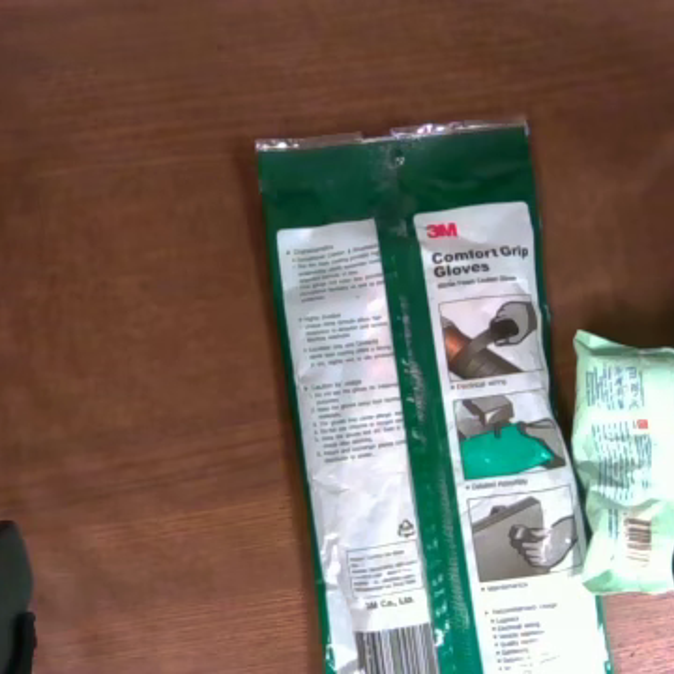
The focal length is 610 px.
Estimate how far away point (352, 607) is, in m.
0.282
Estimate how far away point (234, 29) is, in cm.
32.8
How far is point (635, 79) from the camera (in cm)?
33.1
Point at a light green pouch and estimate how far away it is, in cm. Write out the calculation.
Location: (663, 427)
Edges: (656, 592), (664, 349)
Apparent span = sqrt((664 - 656)^2 + (592 - 349)^2) = 243 px
Real span ≈ 11.3 cm
Distance = focal length * real span / apparent span = 610 * 11.3 / 243 = 28.4 cm
